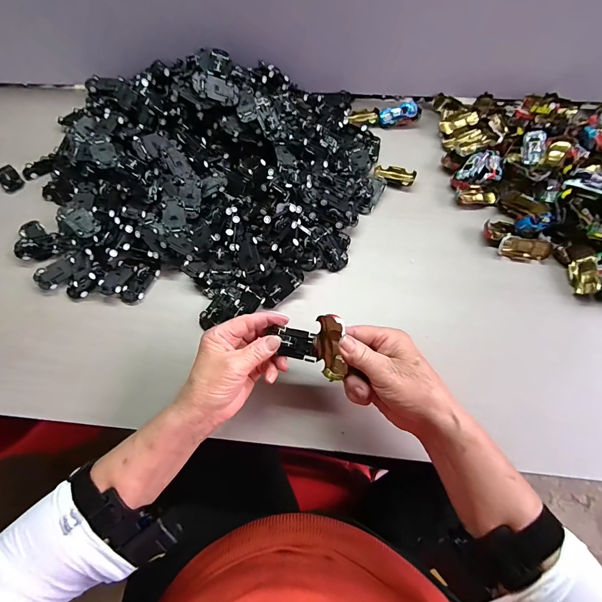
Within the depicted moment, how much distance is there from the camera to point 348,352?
0.295 metres

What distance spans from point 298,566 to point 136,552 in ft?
0.489

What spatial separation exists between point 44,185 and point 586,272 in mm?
803

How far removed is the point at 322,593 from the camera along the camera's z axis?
0.870ft

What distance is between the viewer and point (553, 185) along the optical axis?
0.457 meters

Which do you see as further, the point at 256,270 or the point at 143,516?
the point at 256,270

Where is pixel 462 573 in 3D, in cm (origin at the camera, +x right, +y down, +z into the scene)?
(13.4, 22.6, 26.7)

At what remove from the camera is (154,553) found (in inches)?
11.57

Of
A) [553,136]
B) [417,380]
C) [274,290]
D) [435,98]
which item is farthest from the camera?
[435,98]

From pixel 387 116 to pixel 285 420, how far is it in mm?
510

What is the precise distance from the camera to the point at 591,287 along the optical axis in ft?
1.318

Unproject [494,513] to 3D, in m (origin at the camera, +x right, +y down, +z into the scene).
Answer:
(0.147, 0.162, 0.245)

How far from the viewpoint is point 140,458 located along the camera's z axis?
0.287 meters

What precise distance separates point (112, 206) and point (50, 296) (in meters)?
0.150

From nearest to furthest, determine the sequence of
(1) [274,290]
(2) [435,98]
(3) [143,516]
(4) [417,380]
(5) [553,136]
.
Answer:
1. (4) [417,380]
2. (3) [143,516]
3. (1) [274,290]
4. (5) [553,136]
5. (2) [435,98]

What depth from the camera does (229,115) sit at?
0.477m

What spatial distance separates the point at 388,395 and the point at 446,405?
46 millimetres

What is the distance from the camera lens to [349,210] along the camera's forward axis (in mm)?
447

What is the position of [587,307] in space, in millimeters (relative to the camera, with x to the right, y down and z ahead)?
(368, 9, 412)

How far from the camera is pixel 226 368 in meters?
0.302

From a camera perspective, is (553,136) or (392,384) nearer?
(392,384)

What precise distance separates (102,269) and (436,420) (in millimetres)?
450

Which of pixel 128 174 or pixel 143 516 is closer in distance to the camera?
pixel 143 516
